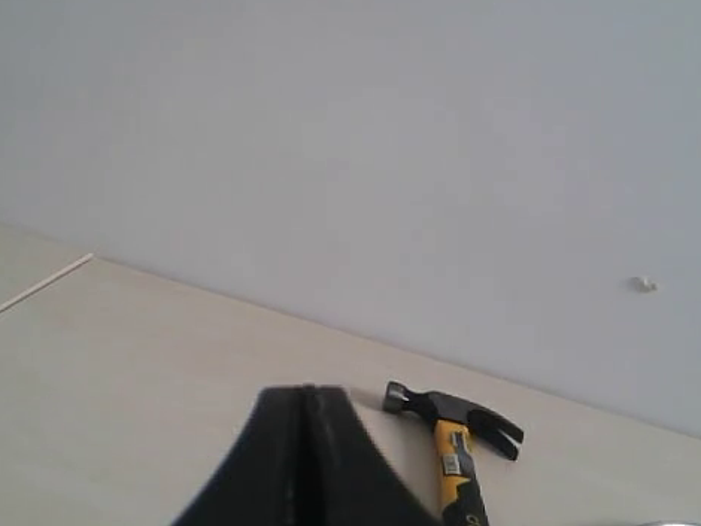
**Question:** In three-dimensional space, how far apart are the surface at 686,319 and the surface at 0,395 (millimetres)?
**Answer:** 558 mm

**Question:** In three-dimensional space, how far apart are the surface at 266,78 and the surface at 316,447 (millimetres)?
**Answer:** 597 mm

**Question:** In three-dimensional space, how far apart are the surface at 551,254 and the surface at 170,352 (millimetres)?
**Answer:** 342 mm

